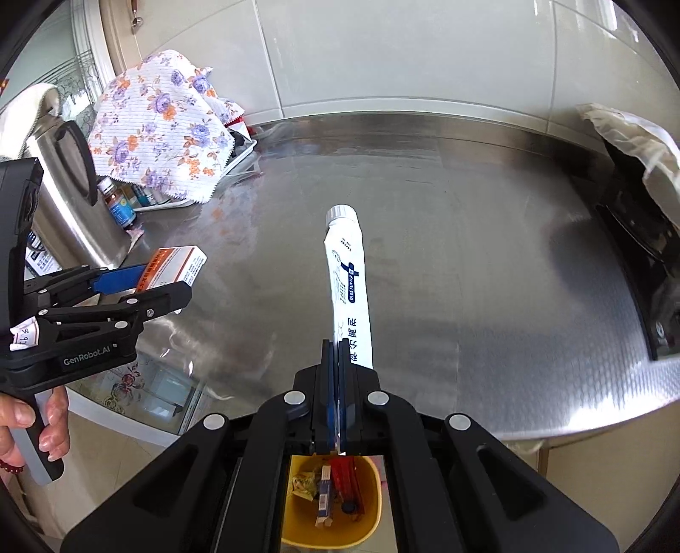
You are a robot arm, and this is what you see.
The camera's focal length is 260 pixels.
Operator: What's the z-distance of the spot at (157, 184) from the camera? No need to be exact. Reply in plain English.
Robot: In this image, the depth of the spot at (157, 184) is roughly 0.37 metres.
Operator: Between the spot at (235, 268) and the steel desk located at (467, 255), how far is it? No need to be exact. Reply in plain English.
Robot: The steel desk located at (467, 255) and the spot at (235, 268) are 0.25 metres apart.
Operator: Would you say the steel desk located at (467, 255) sits under 0.1 metres away from the camera?
Robot: no
